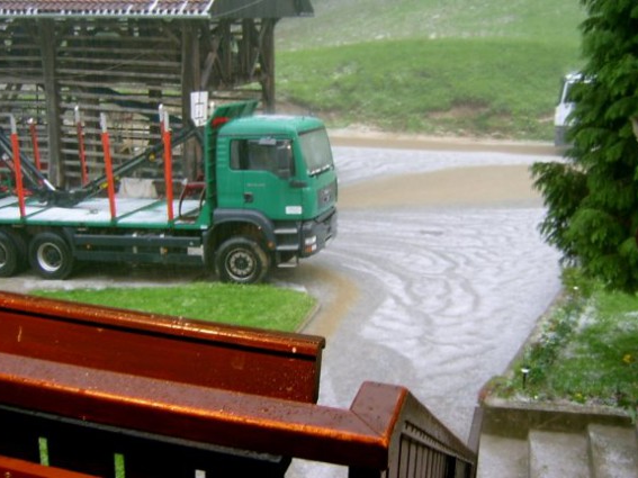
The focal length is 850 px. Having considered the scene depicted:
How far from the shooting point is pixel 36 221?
12.6 meters

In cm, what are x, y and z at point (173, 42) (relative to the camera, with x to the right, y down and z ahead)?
(-263, -357, 1542)

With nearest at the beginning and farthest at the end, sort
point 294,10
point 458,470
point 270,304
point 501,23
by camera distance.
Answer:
point 458,470 → point 270,304 → point 294,10 → point 501,23

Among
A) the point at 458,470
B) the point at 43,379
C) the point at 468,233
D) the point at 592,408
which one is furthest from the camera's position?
the point at 468,233

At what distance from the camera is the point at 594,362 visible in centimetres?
837

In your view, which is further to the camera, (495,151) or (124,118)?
(495,151)

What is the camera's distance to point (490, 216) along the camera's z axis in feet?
57.5

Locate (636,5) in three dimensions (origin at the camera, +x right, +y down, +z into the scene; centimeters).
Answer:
(266, -196, 715)

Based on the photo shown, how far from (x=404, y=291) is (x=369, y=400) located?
1089cm

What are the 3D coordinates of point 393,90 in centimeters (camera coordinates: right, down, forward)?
(291, -582, 3340)

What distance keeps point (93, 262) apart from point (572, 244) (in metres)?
7.87

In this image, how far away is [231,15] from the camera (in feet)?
50.3

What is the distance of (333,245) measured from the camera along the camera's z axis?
1489 centimetres

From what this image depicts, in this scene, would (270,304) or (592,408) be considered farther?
(270,304)

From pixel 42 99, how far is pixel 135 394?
16.8 meters

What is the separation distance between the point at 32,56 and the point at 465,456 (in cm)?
1498

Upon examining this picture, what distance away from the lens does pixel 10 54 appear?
1682 cm

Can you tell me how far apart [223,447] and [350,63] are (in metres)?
35.5

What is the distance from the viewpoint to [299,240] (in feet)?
38.9

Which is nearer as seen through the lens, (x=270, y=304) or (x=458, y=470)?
(x=458, y=470)

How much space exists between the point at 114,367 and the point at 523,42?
37.4 meters

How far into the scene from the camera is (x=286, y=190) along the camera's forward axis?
1168 centimetres

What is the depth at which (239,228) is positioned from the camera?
12084 millimetres
